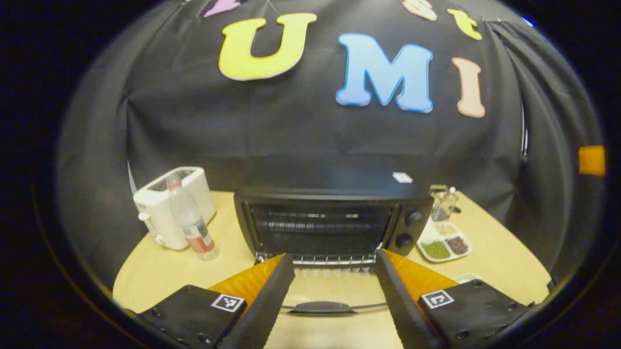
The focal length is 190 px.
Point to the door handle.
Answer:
(320, 307)

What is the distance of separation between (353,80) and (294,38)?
10.36 inches

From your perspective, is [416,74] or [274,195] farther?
[416,74]

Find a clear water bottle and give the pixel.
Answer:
(191,226)

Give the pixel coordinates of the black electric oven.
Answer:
(329,223)

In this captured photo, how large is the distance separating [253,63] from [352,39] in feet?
1.110

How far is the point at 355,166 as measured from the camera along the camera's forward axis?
0.402 meters

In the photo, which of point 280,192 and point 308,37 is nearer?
point 280,192

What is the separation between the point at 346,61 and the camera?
485 mm

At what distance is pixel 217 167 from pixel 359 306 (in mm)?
654

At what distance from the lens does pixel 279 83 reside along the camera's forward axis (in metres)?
0.516

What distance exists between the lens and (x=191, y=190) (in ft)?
1.387

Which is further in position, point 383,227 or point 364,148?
point 364,148

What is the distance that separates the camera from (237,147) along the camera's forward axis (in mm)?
597

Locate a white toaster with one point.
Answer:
[164,208]

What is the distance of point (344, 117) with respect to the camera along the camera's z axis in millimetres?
556

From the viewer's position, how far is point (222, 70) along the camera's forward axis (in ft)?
1.590

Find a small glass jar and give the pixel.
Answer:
(441,201)

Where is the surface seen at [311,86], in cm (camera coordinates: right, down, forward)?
(-0.4, -31.4, 52.1)

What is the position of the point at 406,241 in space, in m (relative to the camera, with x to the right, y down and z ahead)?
(0.182, 0.147, 0.298)

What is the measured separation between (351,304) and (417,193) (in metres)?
0.257

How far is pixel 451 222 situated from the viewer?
1.412 ft
